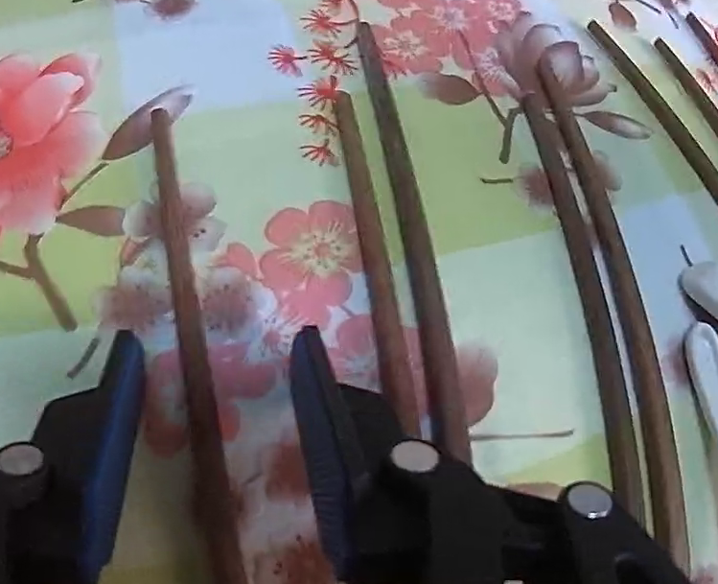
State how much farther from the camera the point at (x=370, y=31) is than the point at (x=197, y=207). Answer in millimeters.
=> 34 millimetres
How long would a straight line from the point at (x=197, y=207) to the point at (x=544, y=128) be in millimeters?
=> 110 millimetres
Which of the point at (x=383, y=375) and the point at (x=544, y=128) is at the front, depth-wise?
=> The point at (x=383, y=375)
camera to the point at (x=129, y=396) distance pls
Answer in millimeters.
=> 98 millimetres
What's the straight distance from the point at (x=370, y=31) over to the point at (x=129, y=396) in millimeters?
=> 138 millimetres
